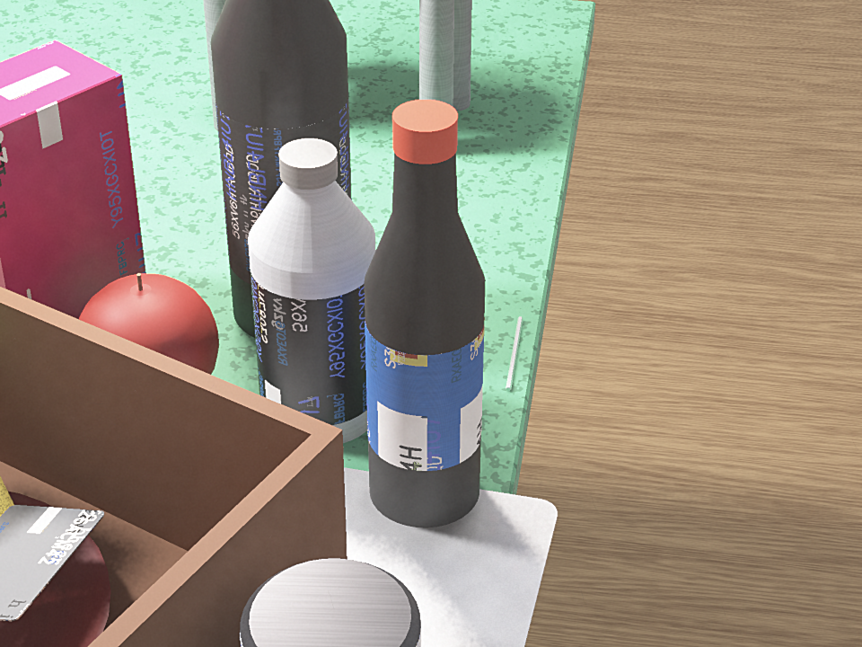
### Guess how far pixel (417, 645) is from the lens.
0.668 metres.

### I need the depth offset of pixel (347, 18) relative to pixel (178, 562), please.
0.678 metres.

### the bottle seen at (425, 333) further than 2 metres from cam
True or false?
False.

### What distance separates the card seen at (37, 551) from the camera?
0.780 metres.

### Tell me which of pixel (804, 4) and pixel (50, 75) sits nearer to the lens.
Pixel (50, 75).

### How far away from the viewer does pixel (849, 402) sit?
2.333 metres.

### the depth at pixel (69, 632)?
0.791 metres.

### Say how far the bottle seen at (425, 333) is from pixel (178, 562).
0.179 metres.

